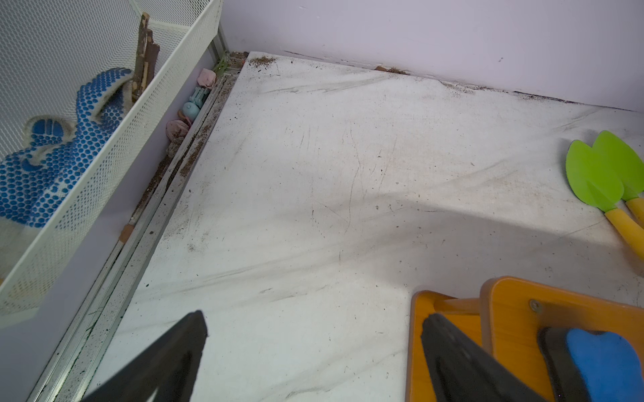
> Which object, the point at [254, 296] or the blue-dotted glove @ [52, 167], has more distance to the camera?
The point at [254, 296] lies farther out.
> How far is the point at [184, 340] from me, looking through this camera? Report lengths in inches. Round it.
About 3 in.
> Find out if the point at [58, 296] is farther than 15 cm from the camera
yes
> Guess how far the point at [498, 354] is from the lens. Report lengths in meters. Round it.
I'd estimate 0.14 m.
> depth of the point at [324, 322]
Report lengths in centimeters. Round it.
Maybe 28 cm.
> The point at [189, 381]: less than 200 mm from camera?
yes
